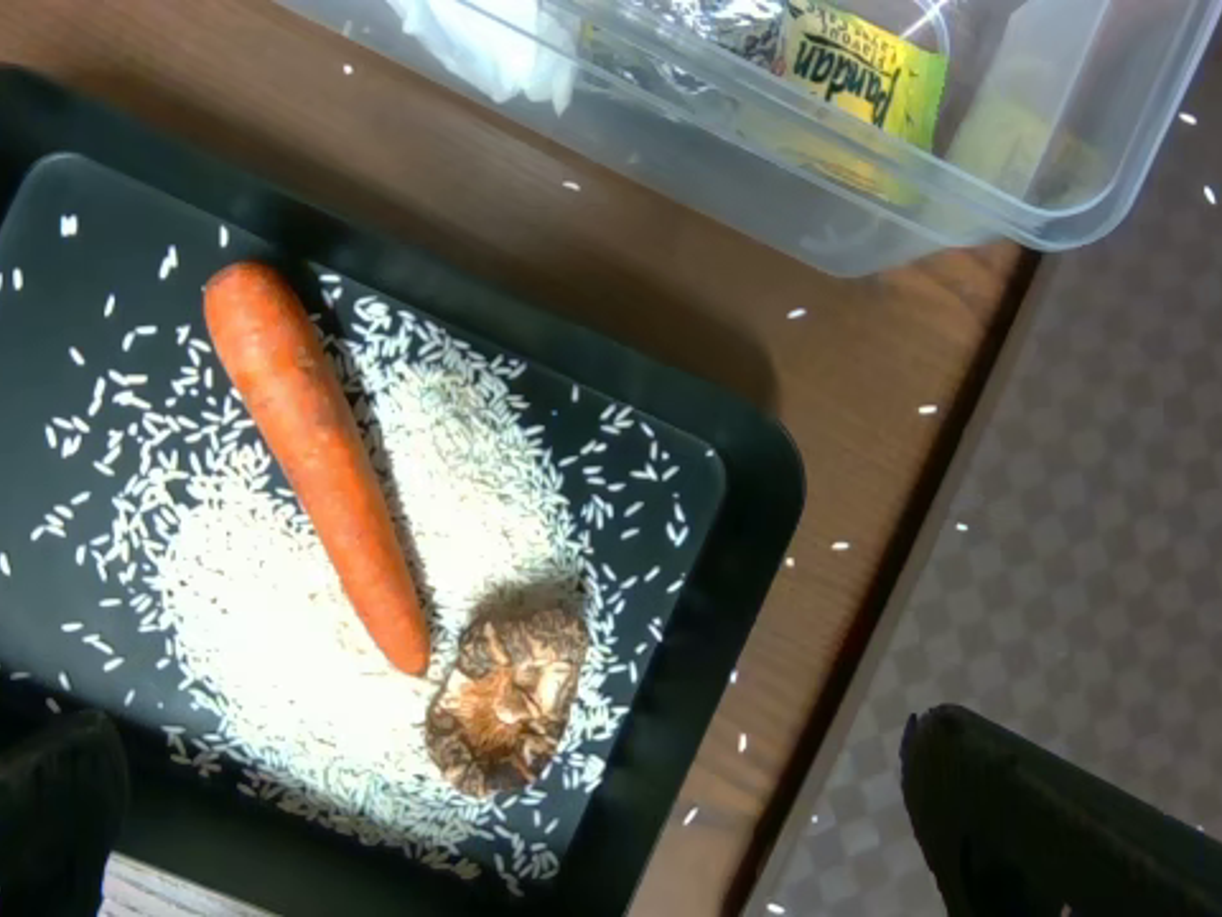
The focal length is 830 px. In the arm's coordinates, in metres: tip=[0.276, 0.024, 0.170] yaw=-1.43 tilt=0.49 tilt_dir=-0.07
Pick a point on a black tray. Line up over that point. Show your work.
Black tray: pixel (16, 154)
Spot straight below the gripper: (452, 573)
Gap right in the picture ≈ -0.136 m
Gap up in the picture ≈ 0.129 m
Picture right, in the arm's axes = (cos(yaw), sin(yaw)) = (cos(-1.43), sin(-1.43)) = (0.140, -0.990)
Picture up, in the arm's axes = (-sin(yaw), cos(yaw)) = (0.990, 0.140)
Move = gap right · picture right + gap up · picture up = -0.136 · (0.140, -0.990) + 0.129 · (0.990, 0.140) = (0.109, 0.153) m
Target = tip + move = (0.276, 0.024) + (0.109, 0.153) = (0.385, 0.177) m
Distance to move = √(0.109² + 0.153²) = 0.188 m
Lined up to begin with (within 0.02 m)? 0.188 ≥ 0.02, so no
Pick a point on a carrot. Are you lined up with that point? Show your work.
Carrot: pixel (266, 340)
Spot straight below the gripper: (452, 573)
Gap right in the picture ≈ -0.056 m
Gap up in the picture ≈ 0.071 m
Picture right, in the arm's axes = (cos(yaw), sin(yaw)) = (cos(-1.43), sin(-1.43)) = (0.140, -0.990)
Picture up, in the arm's axes = (-sin(yaw), cos(yaw)) = (0.990, 0.140)
Move = gap right · picture right + gap up · picture up = -0.056 · (0.140, -0.990) + 0.071 · (0.990, 0.140) = (0.062, 0.065) m
Target = tip + move = (0.276, 0.024) + (0.062, 0.065) = (0.338, 0.089) m
Distance to move = √(0.062² + 0.065²) = 0.090 m
Lined up (within 0.02 m)? 0.090 ≥ 0.02, so no
